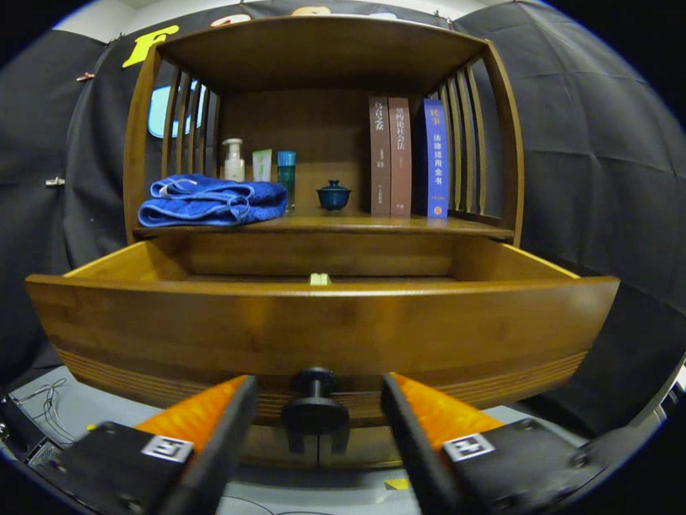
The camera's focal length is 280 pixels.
Q1. the depth at the wooden countertop near (366, 224)?
A) 19.1 centimetres
B) 32.3 centimetres
C) 11.3 centimetres
D) 54.5 centimetres
A1. B)

Q2. Guess how far the wooden drawer near (315, 327) is from the lens.
A) 14.3 centimetres
B) 56.7 centimetres
C) 7.2 centimetres
D) 28.5 centimetres
A2. A)

Q3. The surface at (506, 192) is less than 14 centimetres from camera, true?
A) Yes
B) No
A3. B)

Q4. Of the folded blue towel near (213, 201) and the dark blue lidded cup near (333, 195), which is a longer way from the camera?
A) the folded blue towel
B) the dark blue lidded cup
A4. B)

Q5. What depth does the camera see the surface at (370, 289) at?
A) 42.2 centimetres
B) 24.6 centimetres
C) 14.3 centimetres
A5. C)

Q6. Range to the surface at (191, 334)?
A) 14.0 centimetres
B) 22.7 centimetres
C) 8.6 centimetres
D) 36.7 centimetres
A6. A)

Q7. I'd like the distance from the camera to the surface at (178, 259).
A) 66.9 centimetres
B) 40.2 centimetres
C) 111.3 centimetres
A7. B)

Q8. Length of the straight line joining the surface at (434, 110) and the dark blue lidded cup near (333, 195)?
A) 28.1 centimetres
B) 51.5 centimetres
C) 94.3 centimetres
A8. A)

